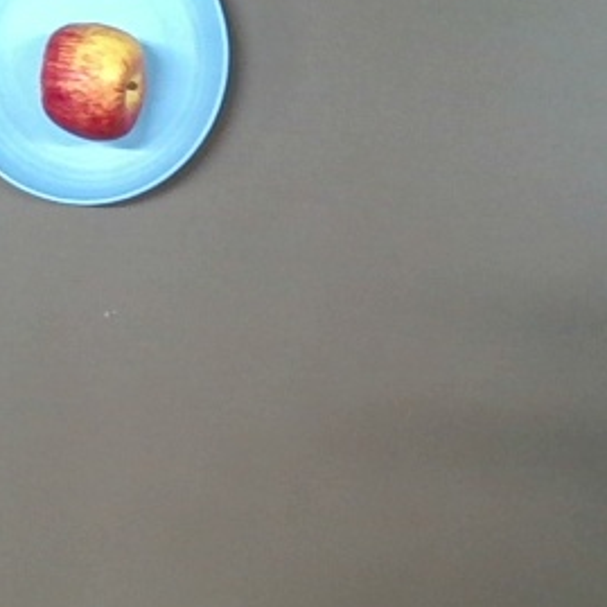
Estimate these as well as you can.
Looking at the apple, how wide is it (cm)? 6.4 centimeters
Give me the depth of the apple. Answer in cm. 54.3 centimeters
